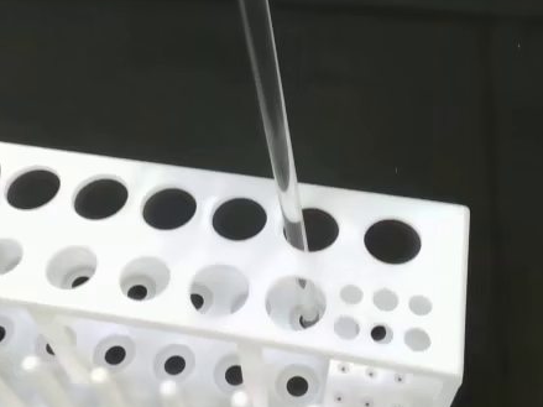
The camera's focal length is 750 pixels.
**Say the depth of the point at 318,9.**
486mm

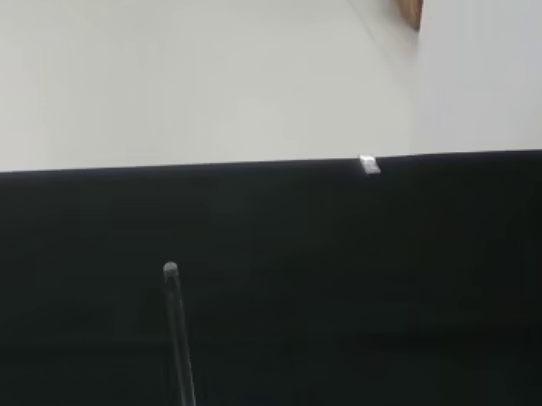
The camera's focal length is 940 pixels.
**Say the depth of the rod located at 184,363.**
560mm

